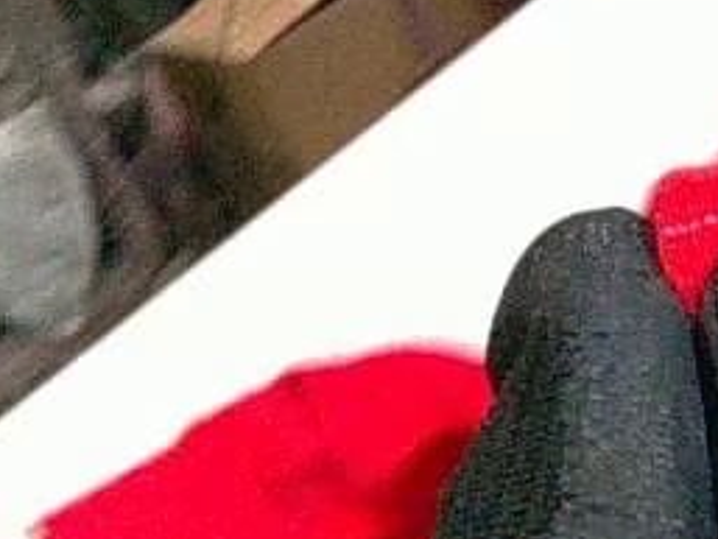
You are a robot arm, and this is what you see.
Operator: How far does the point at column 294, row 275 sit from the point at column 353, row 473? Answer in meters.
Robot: 0.23 m
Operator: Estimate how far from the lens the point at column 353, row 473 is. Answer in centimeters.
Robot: 43 cm
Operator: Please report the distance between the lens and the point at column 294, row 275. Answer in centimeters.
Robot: 65 cm
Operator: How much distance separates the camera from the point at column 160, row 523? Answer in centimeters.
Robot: 47 cm
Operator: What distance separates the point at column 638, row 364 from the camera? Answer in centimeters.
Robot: 7 cm
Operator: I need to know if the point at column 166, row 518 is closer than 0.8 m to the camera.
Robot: Yes
